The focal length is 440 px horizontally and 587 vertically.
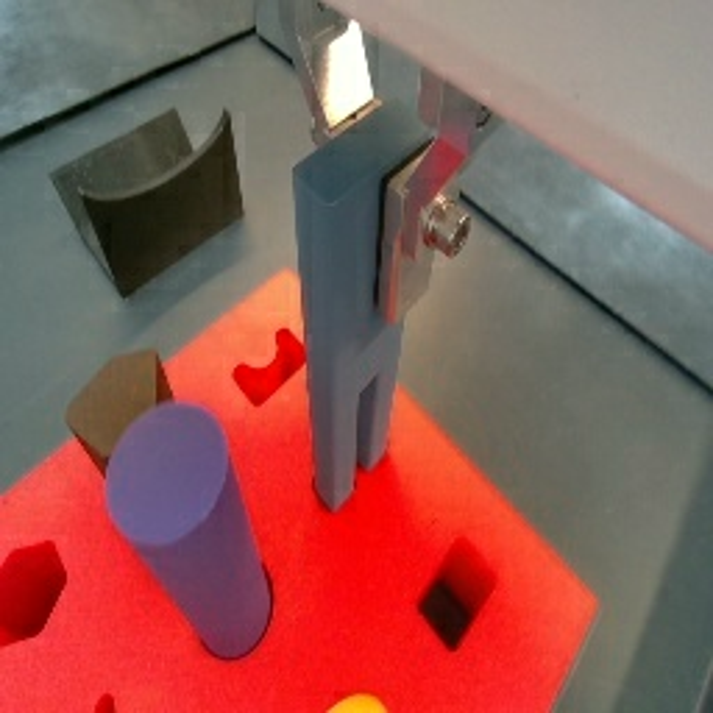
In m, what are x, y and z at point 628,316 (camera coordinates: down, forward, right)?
(-0.026, 0.343, 0.222)

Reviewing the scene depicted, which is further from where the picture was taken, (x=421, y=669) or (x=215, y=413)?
(x=215, y=413)

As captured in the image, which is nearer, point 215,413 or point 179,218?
point 215,413

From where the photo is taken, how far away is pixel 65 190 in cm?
36.8

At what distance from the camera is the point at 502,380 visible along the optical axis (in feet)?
1.051

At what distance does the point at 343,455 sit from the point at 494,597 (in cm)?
8.7

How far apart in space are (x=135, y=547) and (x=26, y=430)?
9.53 inches

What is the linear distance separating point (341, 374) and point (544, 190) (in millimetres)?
299

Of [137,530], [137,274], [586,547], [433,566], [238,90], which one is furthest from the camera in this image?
[238,90]

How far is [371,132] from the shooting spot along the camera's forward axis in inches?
5.19

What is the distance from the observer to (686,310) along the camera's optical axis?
32.4 centimetres

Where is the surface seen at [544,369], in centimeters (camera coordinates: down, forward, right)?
(0.5, 32.6, 14.7)

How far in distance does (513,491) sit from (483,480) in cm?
6.5

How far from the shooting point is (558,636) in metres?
0.193

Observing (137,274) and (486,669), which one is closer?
(486,669)

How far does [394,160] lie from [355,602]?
0.145 meters

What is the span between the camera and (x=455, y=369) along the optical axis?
32.4cm

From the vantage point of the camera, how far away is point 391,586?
201 millimetres

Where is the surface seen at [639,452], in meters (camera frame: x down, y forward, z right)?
(0.048, 0.294, 0.198)

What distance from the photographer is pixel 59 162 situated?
431mm

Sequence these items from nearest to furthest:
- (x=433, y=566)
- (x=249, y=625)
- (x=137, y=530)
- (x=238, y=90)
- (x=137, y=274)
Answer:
(x=137, y=530) < (x=249, y=625) < (x=433, y=566) < (x=137, y=274) < (x=238, y=90)

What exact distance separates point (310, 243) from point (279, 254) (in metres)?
0.253

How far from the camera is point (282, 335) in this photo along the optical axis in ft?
0.899
